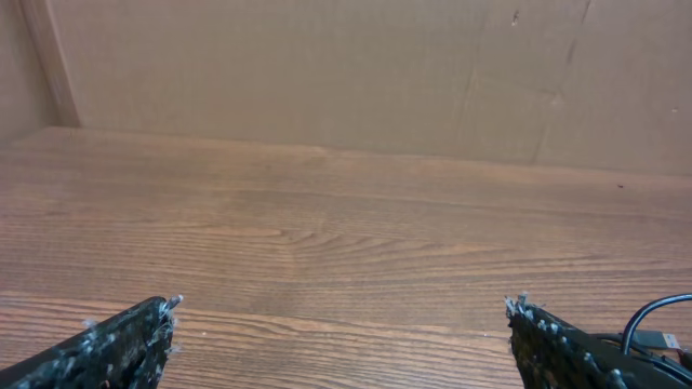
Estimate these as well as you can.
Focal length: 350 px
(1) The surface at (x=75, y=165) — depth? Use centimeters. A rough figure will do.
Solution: 51cm
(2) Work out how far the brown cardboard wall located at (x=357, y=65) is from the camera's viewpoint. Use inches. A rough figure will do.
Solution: 22in
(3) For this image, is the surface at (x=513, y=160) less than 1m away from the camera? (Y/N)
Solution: Y
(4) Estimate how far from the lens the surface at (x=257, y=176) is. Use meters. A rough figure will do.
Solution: 0.51m
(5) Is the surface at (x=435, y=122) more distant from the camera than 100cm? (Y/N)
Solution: N
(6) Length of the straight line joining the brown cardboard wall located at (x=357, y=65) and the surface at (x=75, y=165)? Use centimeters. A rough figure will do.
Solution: 45cm
